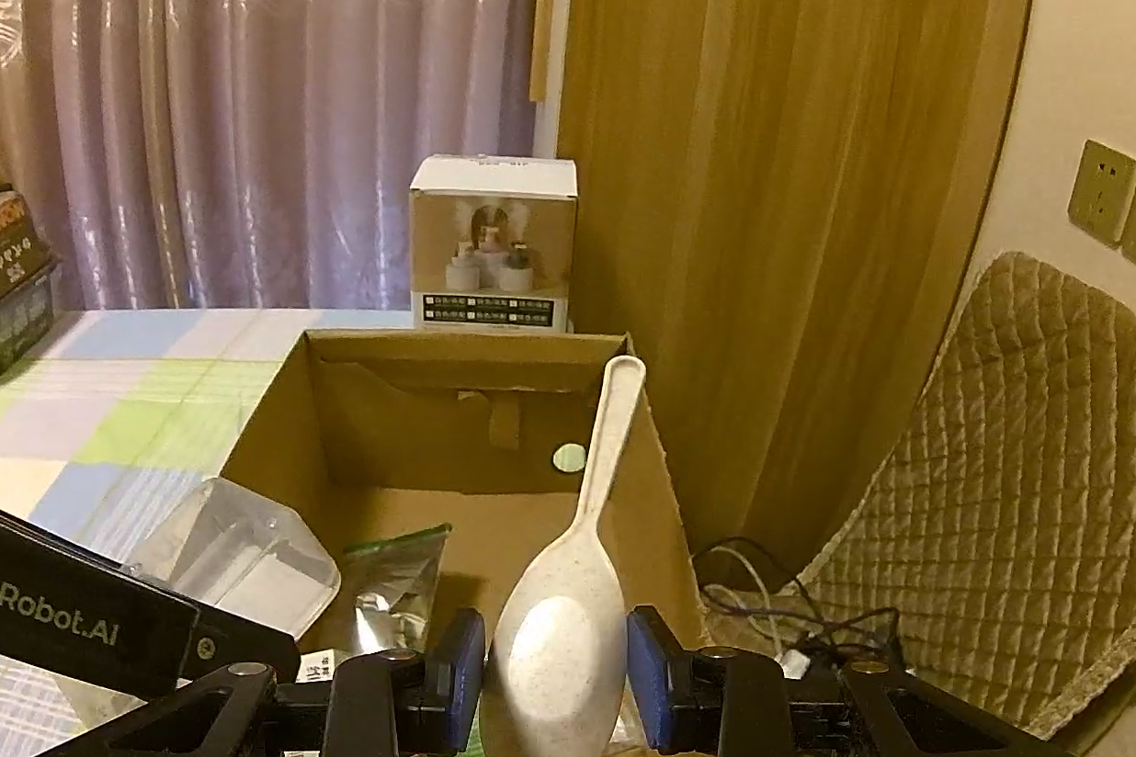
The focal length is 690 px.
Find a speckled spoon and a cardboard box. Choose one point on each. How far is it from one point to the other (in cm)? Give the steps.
Speckled spoon: at (555, 663), depth ~ 13.3 cm
Cardboard box: at (494, 223), depth ~ 51.5 cm
Gap in the image plane ~ 23.0 cm
Depth gap = 51.5 - 13.3 = 38.2 cm
Total distance = sqrt(gap in the image plane**2 + depth gap**2) = sqrt(23.0**2 + 38.2**2) = 44.6 cm
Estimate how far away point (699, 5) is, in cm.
53.5
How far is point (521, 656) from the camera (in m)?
0.134
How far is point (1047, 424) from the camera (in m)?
0.505
